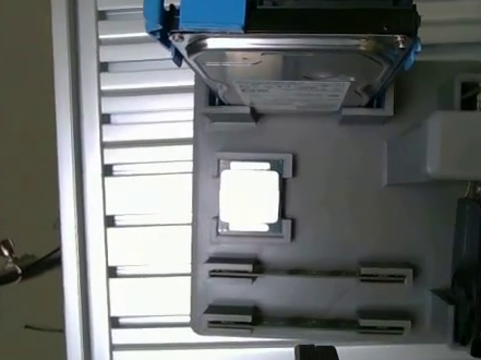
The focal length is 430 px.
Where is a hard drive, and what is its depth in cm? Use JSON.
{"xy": [284, 49], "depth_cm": 17.6}
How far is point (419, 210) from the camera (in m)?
0.315
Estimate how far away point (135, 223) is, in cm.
33.6
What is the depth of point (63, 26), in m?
0.332
